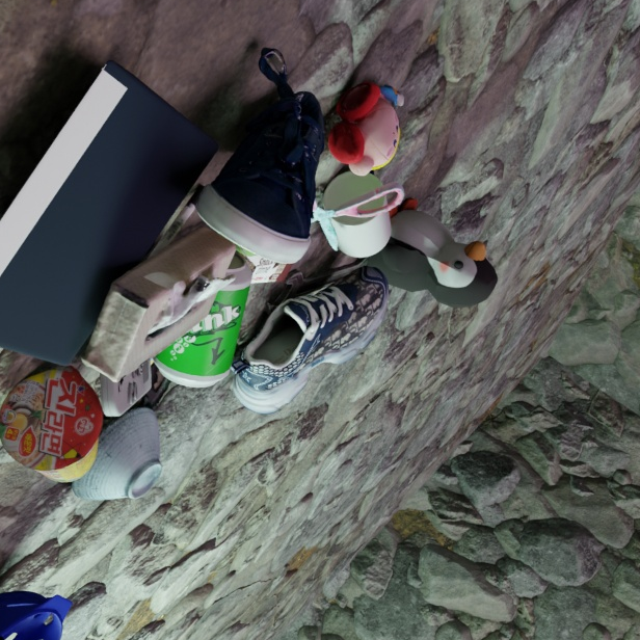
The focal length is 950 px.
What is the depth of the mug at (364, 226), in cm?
123.7
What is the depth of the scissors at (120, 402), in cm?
114.5
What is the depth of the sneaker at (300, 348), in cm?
129.5
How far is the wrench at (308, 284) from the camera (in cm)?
137.7
